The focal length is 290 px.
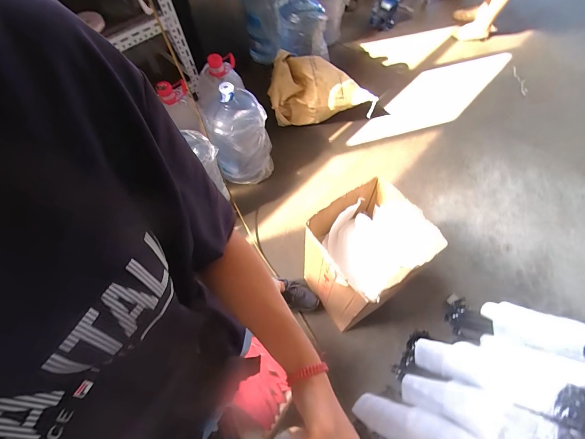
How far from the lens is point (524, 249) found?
1.323m

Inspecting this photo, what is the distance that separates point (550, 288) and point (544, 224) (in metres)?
0.295

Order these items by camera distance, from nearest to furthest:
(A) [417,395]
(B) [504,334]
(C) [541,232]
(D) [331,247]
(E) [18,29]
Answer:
1. (E) [18,29]
2. (A) [417,395]
3. (B) [504,334]
4. (D) [331,247]
5. (C) [541,232]

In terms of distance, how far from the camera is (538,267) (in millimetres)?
1294

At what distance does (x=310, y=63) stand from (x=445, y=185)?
0.903 metres

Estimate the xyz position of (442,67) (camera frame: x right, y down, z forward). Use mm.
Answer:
(908, -920, 1779)

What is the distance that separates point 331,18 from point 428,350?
1.638 meters

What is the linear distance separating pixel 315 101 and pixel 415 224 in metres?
0.891

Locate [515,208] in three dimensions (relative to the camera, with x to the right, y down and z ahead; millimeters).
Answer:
(1057, -54, 1397)

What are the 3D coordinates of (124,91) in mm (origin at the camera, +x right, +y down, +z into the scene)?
(-103, -79, 181)

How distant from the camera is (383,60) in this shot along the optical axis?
1.819 metres

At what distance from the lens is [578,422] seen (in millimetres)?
353

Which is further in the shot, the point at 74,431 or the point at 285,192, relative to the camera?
the point at 285,192

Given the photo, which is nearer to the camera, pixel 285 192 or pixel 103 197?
pixel 103 197

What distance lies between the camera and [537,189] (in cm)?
148.9

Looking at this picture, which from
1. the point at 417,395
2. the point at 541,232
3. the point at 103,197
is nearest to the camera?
the point at 103,197

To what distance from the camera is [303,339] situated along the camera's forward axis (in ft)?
1.084

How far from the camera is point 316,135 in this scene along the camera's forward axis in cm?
163.5

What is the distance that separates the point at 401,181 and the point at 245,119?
866 mm

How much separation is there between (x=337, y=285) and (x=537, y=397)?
49.9 cm

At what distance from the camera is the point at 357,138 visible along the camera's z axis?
163.4 centimetres

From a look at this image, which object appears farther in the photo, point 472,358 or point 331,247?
point 331,247

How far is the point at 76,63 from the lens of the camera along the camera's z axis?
0.158 meters
